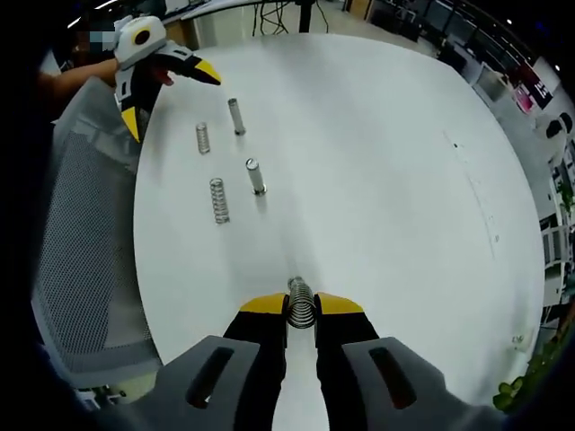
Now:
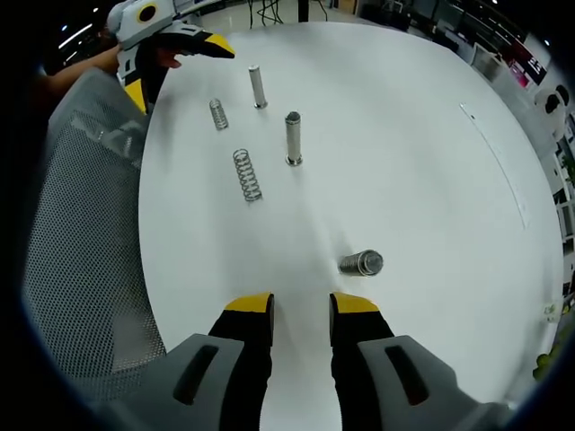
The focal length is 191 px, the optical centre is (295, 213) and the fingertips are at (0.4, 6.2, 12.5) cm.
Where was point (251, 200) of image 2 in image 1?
[220, 222]
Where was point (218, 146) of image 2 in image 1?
[200, 170]
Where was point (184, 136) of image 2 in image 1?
[173, 154]
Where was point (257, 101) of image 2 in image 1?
[236, 129]
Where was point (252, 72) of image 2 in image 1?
[231, 103]
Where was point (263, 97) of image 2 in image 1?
[241, 126]
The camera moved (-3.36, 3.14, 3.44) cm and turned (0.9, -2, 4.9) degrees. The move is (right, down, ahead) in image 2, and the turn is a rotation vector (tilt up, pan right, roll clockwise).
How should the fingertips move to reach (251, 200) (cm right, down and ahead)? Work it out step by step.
In image 1: (220, 222)
Lens distortion: small
Without the rotation = (220, 222) rotated by (-0.9, 2, -4.9) degrees = (229, 231)
Disparity in y = 231 − 200 = 31 px
Pixels from centre = 231 − 213 = 18 px
Depth = (focal length × move down − pixels from centre × move ahead) / disparity = (191 × 3.14 − 18 × 3.44) / 31 = (599.74 − 61.92) / 31 = 537.82 / 31 = 17.3 cm
Right of the camera = (x − centre x) × depth / focal length = (251 − 295) × 17.3 / 191 = -4.0 cm
Down from the camera = (y − centre y) × depth / focal length = (200 − 213) × 17.3 / 191 = -1.2 cm
Offset = (right, down, depth) − fingertips = (-4.0, -1.2, 17.3) − (0.4, 6.2, 12.5) = (-4.4, -7.4, 4.8) cm
Would closing now pinch that exact spot? no
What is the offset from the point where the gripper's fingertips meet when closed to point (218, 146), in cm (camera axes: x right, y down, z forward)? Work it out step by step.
In image 1: (200, 170)
Lens distortion: noticeable, but triangulation still works here
Without the rotation = (200, 170) rotated by (-0.9, 2, -4.9) degrees = (205, 182)
Disparity in y = 182 − 146 = 36 px
Pixels from centre = 182 − 213 = -31 px
Depth = (focal length × move down − pixels from centre × move ahead) / disparity = (191 × 3.14 − (-31) × 3.44) / 36 = (599.74 − (-106.64)) / 36 = 706.38 / 36 = 19.6 cm
Right of the camera ≈ -8.7 cm
Down from the camera ≈ -7.6 cm
Offset = (right, down, depth) − fingertips = (-8.7, -7.6, 19.6) − (0.4, 6.2, 12.5) = (-9.1, -13.8, 7.1) cm
Would closing now pinch that exact spot? no
